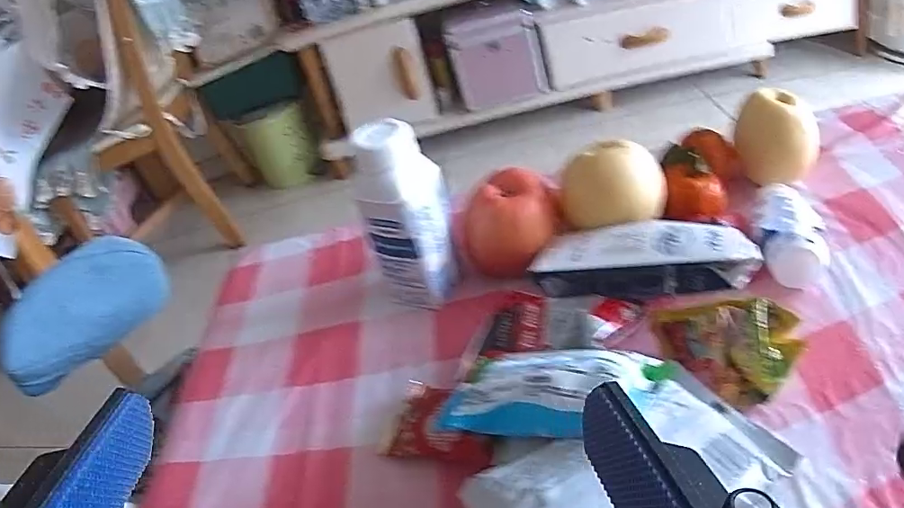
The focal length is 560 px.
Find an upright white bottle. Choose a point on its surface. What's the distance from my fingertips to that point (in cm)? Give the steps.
Where the fingertips would meet: pixel (371, 383), depth: about 13.1 cm
Upright white bottle: pixel (404, 210), depth: about 35.4 cm
Forward = object depth - fingertip depth = 35.4 - 13.1 = 22.3 cm
Right of the fingertips: about 2.1 cm
Down from the fingertips: about -5.3 cm
Straight-line distance = sqrt(forward^2 + right^2 + down^2) = sqrt(22.3^2 + 2.1^2 + (-5.3)^2) = 23.0 cm
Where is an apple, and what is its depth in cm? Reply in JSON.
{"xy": [506, 220], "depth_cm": 37.1}
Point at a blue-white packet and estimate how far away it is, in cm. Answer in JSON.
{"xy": [531, 391], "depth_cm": 24.8}
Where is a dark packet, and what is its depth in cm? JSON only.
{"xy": [638, 257], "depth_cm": 30.1}
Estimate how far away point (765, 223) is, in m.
0.312
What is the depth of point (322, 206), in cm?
151.6
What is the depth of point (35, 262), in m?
1.209
